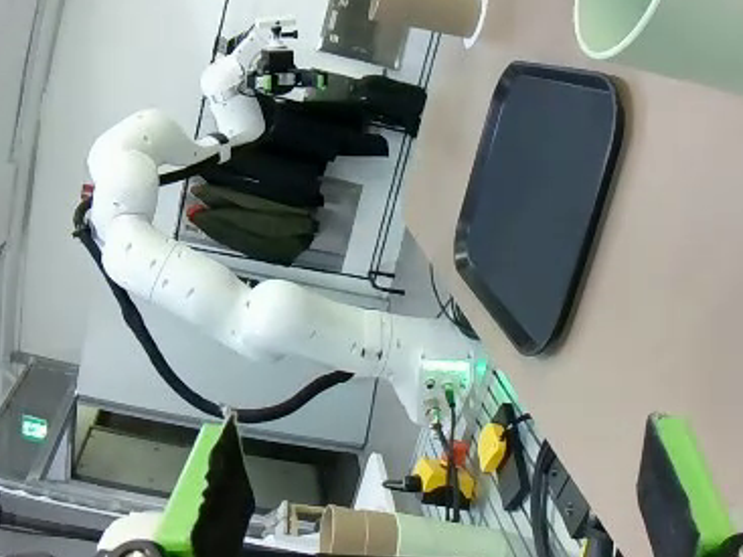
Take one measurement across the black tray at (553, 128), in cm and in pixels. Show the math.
Actual size ≈ 26.5 cm
Opposite edges: (500, 326), (570, 70)
Size in the image = √((570 − 500)² + (326 − 70)²) = 265 px
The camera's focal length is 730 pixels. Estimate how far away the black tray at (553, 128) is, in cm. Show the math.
Distance from the camera = focal length × actual size ÷ size in the image = 730 × 26.5 ÷ 265 = 73.0 cm
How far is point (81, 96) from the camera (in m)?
4.127
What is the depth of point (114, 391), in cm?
446.1
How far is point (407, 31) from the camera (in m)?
4.379
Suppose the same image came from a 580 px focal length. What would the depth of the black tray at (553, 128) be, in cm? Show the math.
Distance from the camera = focal length × actual size ÷ size in the image = 580 × 26.5 ÷ 265 = 58.0 cm
